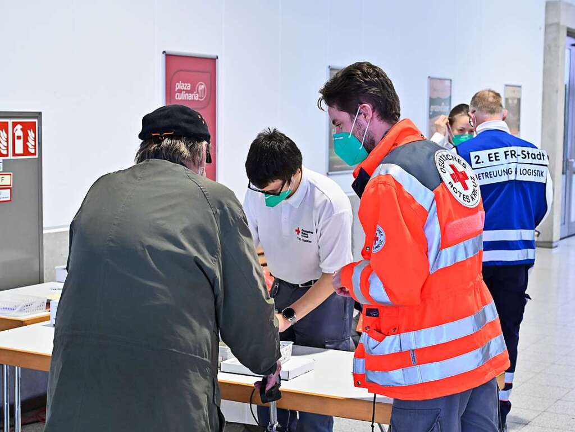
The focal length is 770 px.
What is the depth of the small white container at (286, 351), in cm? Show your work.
Opposite edges: (282, 341), (281, 365)
Physical span ≈ 9.0 cm
Apparent span = √((282 - 281)² + (365 - 341)²) = 24 px
Distance = focal length × physical span / apparent span = 770 × 9.0 / 24 = 288.8 cm
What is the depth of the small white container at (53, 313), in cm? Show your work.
Opposite edges: (55, 299), (51, 324)
Physical span ≈ 11.0 cm
Apparent span = √((55 - 51)² + (324 - 299)²) = 25 px
Distance = focal length × physical span / apparent span = 770 × 11.0 / 25 = 338.8 cm
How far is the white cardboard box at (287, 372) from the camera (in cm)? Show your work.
Opposite edges: (221, 369), (314, 367)
Physical span ≈ 33.9 cm
Apparent span = √((314 - 221)² + (369 - 367)²) = 93 px
Distance = focal length × physical span / apparent span = 770 × 33.9 / 93 = 280.7 cm
